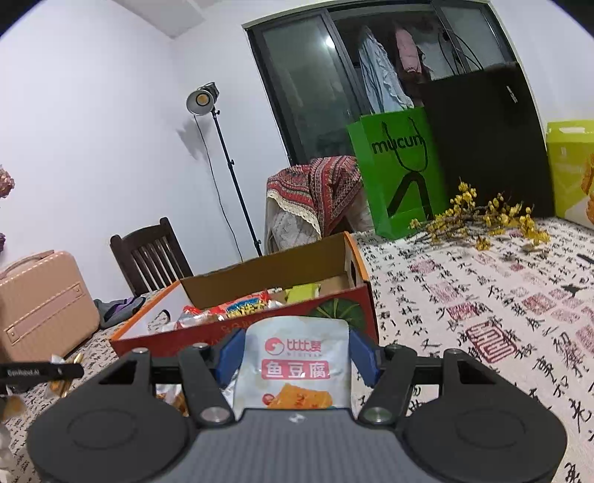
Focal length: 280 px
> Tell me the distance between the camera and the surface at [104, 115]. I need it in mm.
From the viewpoint of this photo, the surface at [104, 115] is 896 mm away.
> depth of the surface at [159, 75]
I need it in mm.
The estimated depth of the surface at [159, 75] from the camera is 1373 mm.
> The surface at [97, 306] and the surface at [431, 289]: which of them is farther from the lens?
Between the surface at [97, 306] and the surface at [431, 289], the greater distance from the camera belongs to the surface at [97, 306].
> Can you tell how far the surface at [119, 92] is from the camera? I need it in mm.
Measured from the camera, the surface at [119, 92] is 994 mm away.
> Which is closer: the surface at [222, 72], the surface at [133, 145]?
Looking at the surface at [222, 72] and the surface at [133, 145], what sits nearer the lens is the surface at [133, 145].
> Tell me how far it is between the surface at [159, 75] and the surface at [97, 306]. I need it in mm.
As the crow flies, the surface at [159, 75] to the surface at [97, 306] is 1659 mm.
